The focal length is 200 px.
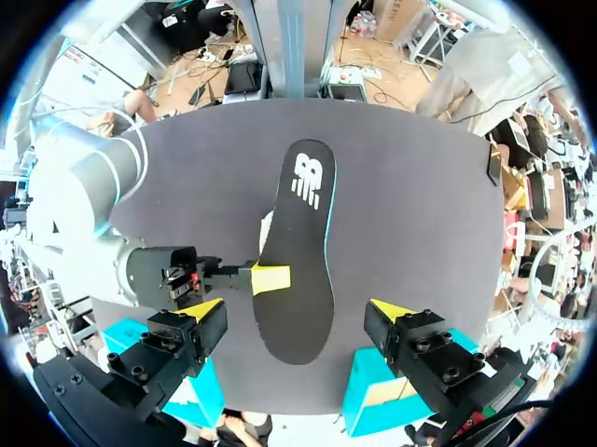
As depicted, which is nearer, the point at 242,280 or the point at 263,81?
the point at 242,280

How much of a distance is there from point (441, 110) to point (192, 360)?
47.04 inches

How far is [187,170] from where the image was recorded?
1.396 feet

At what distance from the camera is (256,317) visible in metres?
0.20

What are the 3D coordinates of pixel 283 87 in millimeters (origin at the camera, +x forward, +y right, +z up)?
(709, -61, 623)

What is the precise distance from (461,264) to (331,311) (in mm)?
503

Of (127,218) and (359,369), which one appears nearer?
(359,369)

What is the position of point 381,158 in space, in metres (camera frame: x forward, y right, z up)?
(0.417, 0.199, 0.164)

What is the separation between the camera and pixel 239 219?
428 mm

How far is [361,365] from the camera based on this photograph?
37.4cm

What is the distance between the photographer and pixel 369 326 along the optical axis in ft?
0.31

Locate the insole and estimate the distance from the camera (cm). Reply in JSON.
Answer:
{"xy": [296, 252], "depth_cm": 19.6}

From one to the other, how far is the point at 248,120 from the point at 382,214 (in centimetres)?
38.9

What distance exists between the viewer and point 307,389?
444mm

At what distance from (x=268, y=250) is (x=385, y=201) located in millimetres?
334

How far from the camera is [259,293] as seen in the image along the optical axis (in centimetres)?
19.9

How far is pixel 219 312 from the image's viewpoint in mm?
93
